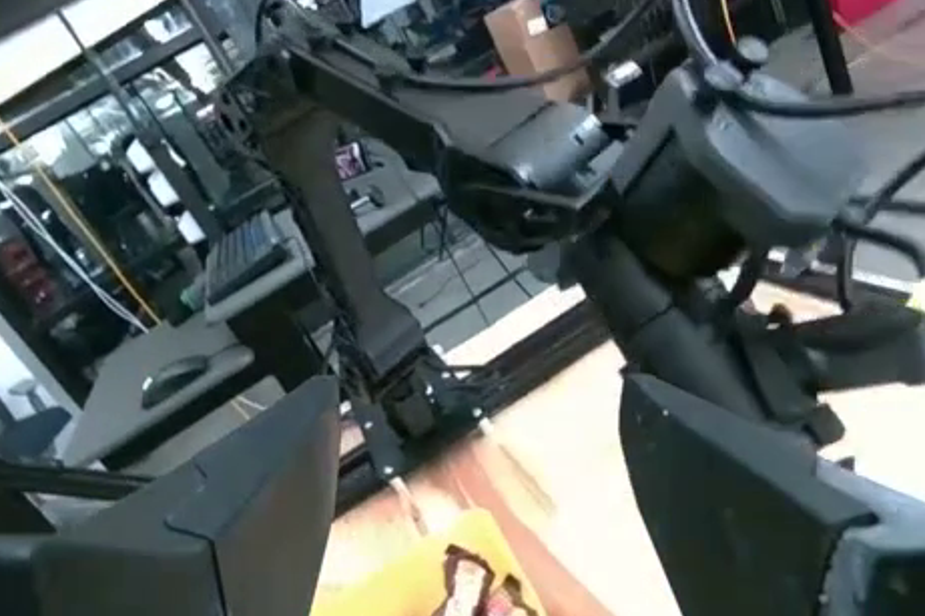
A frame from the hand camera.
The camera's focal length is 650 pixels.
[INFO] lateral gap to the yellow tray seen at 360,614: Left by 6 centimetres.
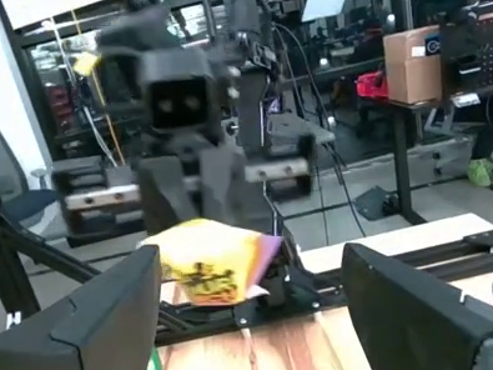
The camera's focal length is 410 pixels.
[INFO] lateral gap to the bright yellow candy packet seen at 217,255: Left by 1 centimetre.
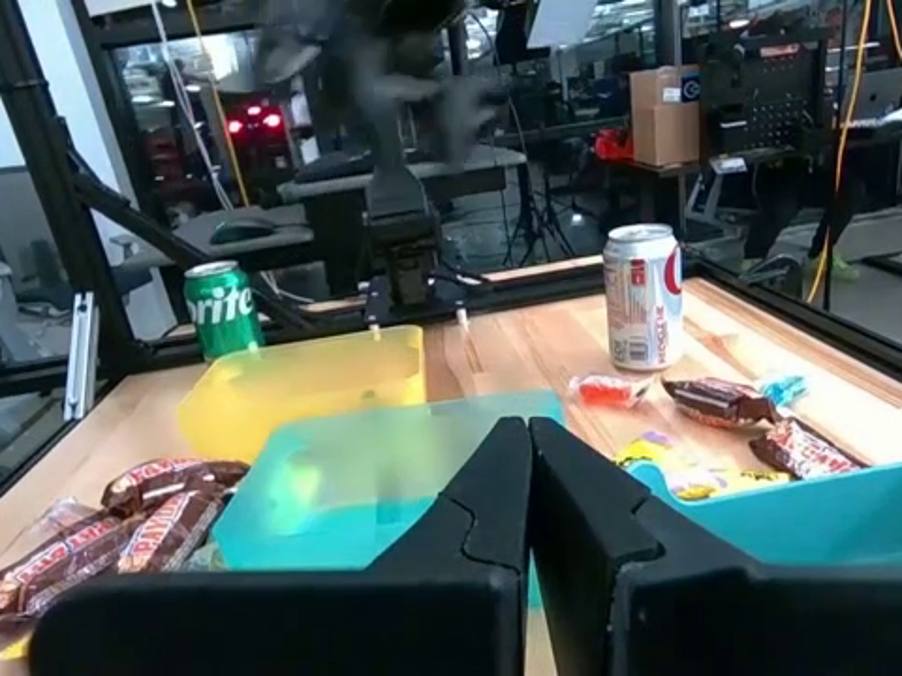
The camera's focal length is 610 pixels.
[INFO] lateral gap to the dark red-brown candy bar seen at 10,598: Left by 27 centimetres.
